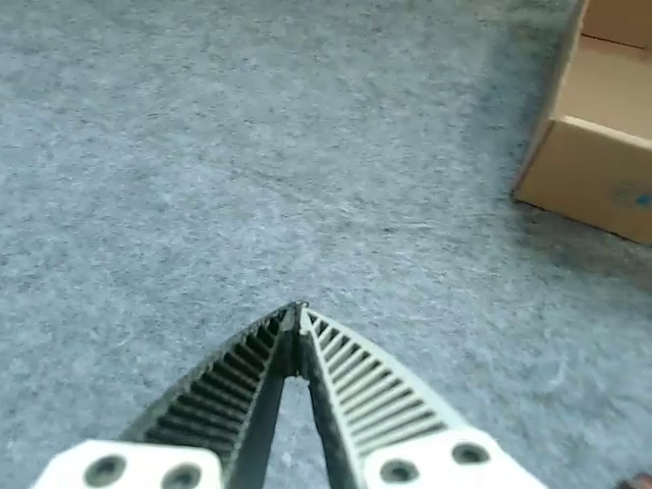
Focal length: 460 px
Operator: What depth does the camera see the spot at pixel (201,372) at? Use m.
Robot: 0.098 m.
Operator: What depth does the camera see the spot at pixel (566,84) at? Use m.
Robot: 0.251 m.
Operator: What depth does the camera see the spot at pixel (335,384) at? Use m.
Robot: 0.098 m.
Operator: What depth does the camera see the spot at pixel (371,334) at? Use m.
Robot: 0.185 m.
